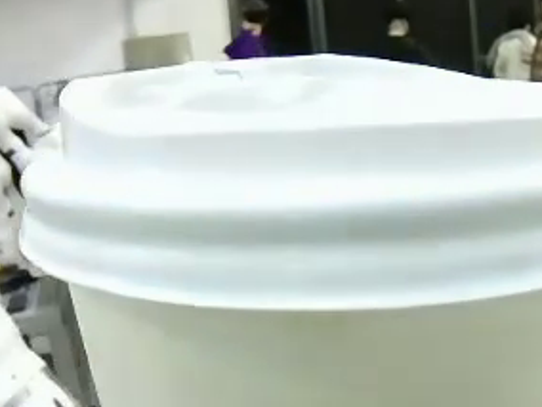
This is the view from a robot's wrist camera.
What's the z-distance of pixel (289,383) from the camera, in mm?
Approx. 62 millimetres
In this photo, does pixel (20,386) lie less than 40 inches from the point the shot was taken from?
Yep
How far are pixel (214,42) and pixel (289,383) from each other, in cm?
Approx. 651.0 centimetres
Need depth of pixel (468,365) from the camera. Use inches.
Approx. 2.4 inches
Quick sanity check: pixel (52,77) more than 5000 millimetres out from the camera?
Yep
